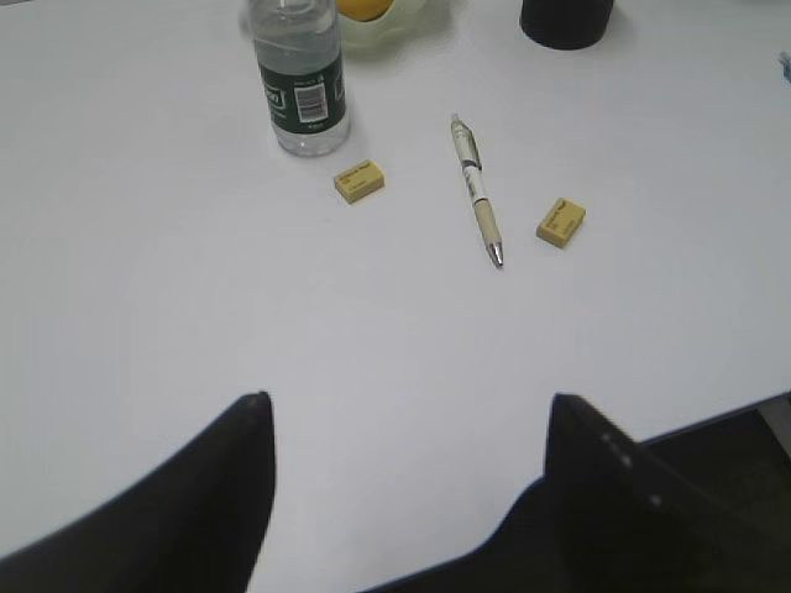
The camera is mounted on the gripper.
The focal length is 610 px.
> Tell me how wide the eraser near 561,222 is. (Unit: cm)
Approximately 2 cm.
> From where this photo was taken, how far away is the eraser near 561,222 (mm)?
Close to 415 mm.
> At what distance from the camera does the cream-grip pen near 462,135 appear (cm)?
I'd estimate 47 cm.
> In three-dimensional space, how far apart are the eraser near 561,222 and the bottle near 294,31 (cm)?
~21 cm
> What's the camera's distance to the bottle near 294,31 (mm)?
Estimated at 385 mm.
